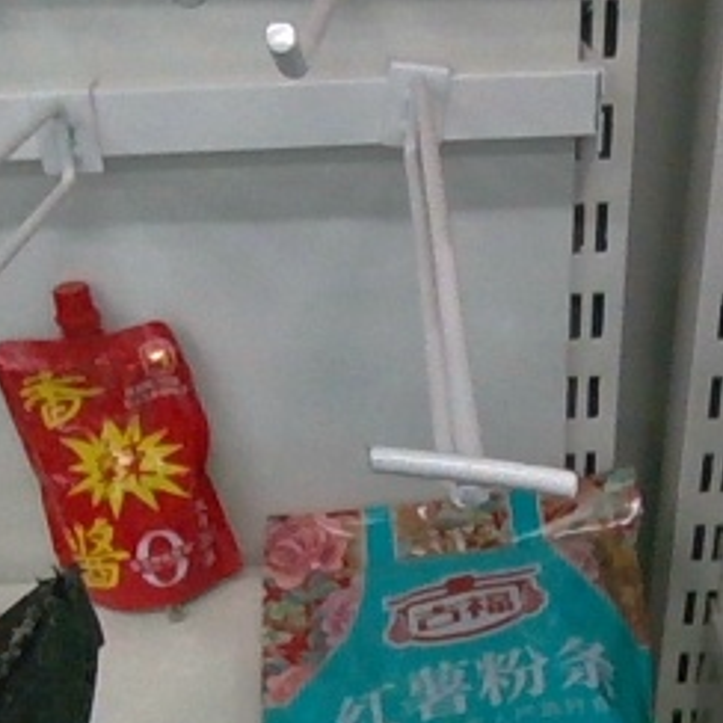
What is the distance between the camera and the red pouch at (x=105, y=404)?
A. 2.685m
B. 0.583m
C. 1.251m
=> B. 0.583m
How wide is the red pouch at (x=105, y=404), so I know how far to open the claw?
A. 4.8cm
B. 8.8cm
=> B. 8.8cm
